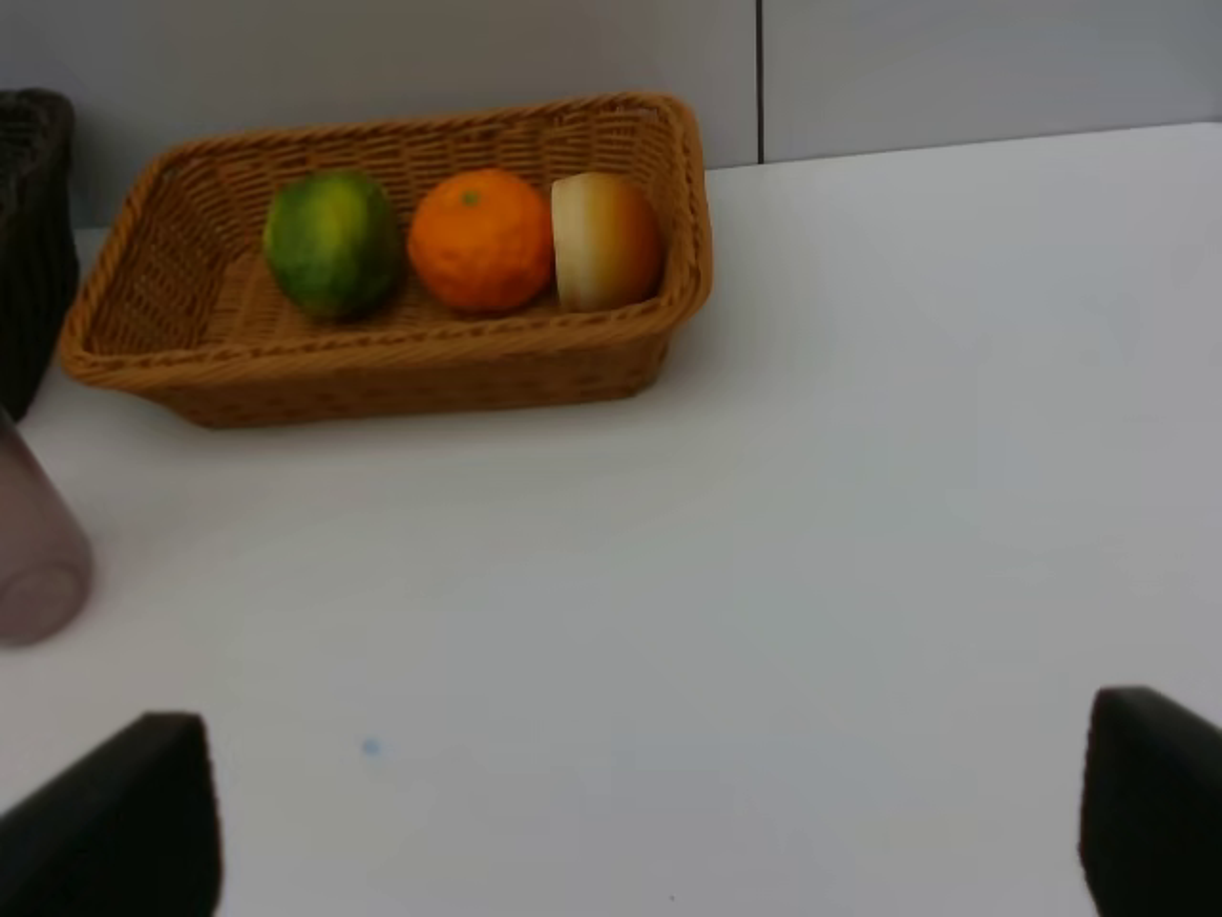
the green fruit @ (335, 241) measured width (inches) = 2
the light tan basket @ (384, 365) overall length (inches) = 10
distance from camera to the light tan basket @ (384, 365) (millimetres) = 441
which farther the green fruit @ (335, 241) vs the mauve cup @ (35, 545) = green fruit
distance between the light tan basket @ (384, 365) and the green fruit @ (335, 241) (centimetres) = 9
